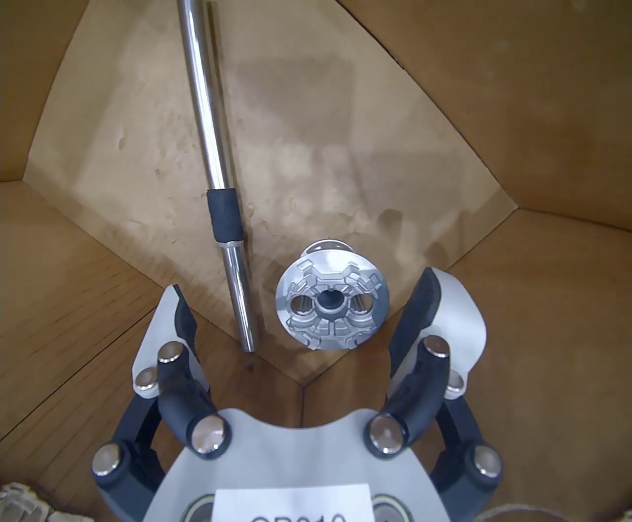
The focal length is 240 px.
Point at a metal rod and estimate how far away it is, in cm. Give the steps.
Position in the image: (217, 163)
Opposite edges: (207, 177), (233, 173)
Size in the image = √((233 - 207)² + (177 - 173)²) = 26 px
Physical size ≈ 1.6 cm
Distance from the camera = focal length · physical size / size in the image = 240 · 1.6 / 26 = 14.8 cm
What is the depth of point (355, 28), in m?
0.13
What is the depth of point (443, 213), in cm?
16.5
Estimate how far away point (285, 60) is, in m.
0.14
